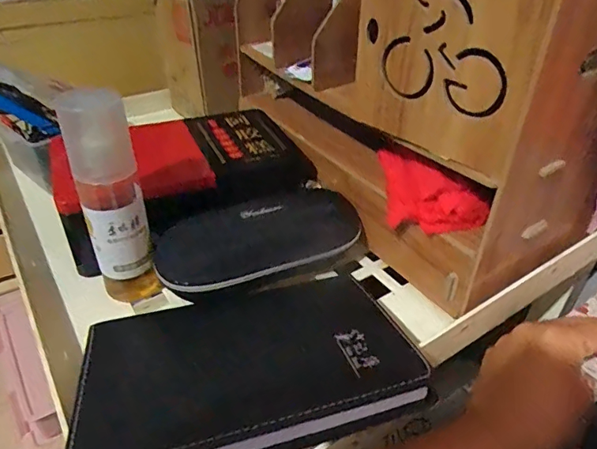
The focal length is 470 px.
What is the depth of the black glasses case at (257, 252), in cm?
36.8
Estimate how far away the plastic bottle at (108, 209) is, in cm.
32.8
